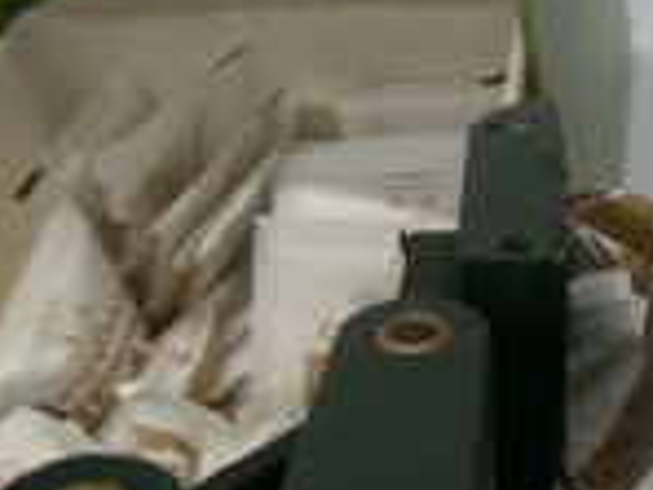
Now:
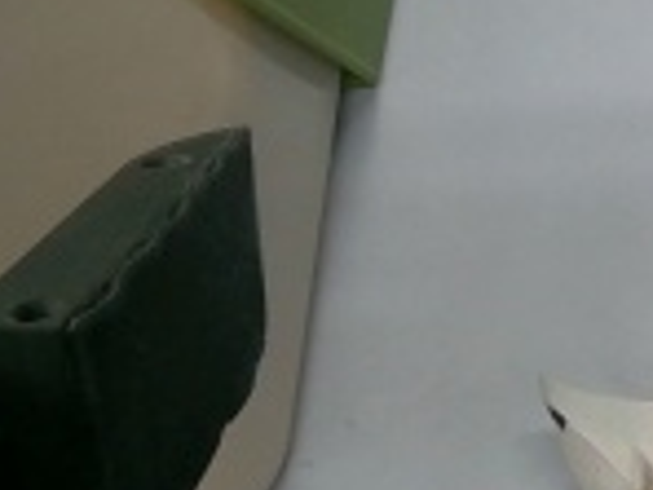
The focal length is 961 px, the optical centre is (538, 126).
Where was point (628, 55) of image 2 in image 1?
out of view
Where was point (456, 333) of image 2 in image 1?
out of view
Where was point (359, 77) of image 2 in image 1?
hidden
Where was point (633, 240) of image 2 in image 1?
out of view
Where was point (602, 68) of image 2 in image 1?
out of view
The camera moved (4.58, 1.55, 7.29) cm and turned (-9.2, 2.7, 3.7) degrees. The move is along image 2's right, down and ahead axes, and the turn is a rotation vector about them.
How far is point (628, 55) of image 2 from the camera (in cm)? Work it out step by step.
Same point in image 1: out of view, so can't triangulate
Depth by eye ~ 20.9 cm
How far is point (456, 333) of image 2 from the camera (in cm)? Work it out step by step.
Same point in image 1: out of view, so can't triangulate
Depth by eye ~ 17.8 cm
